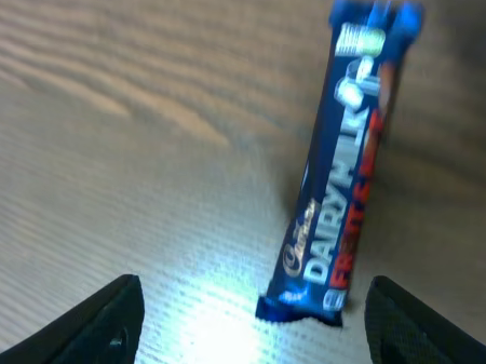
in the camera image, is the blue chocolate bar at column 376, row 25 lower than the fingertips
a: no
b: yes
a
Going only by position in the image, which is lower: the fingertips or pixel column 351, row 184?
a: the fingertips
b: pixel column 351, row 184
a
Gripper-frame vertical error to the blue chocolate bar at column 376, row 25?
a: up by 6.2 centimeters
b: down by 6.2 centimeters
a
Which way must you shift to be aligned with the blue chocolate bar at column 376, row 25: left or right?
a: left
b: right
b
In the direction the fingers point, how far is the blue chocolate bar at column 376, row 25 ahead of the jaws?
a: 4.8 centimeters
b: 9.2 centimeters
b
